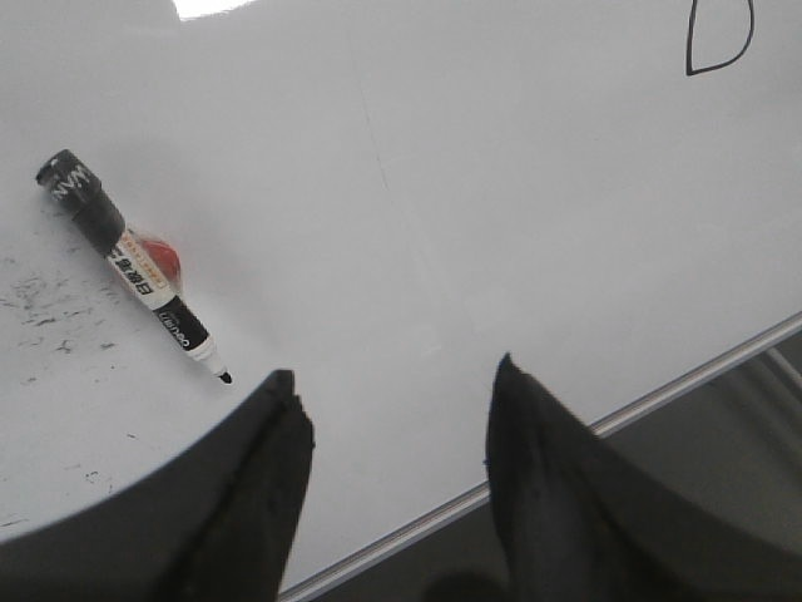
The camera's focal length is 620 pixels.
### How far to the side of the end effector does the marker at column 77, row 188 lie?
left 0.137 m

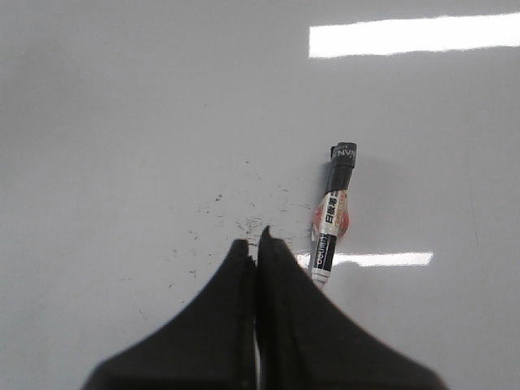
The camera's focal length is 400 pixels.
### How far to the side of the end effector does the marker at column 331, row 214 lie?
right 0.059 m

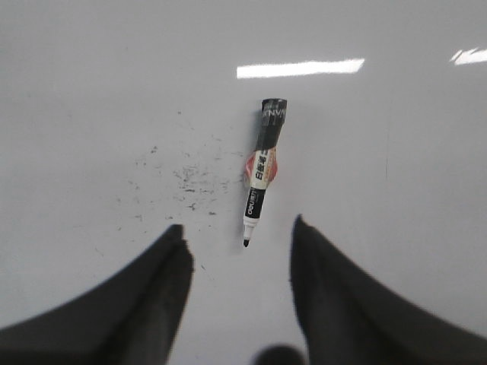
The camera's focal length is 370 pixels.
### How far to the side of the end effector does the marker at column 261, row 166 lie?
right 0.018 m

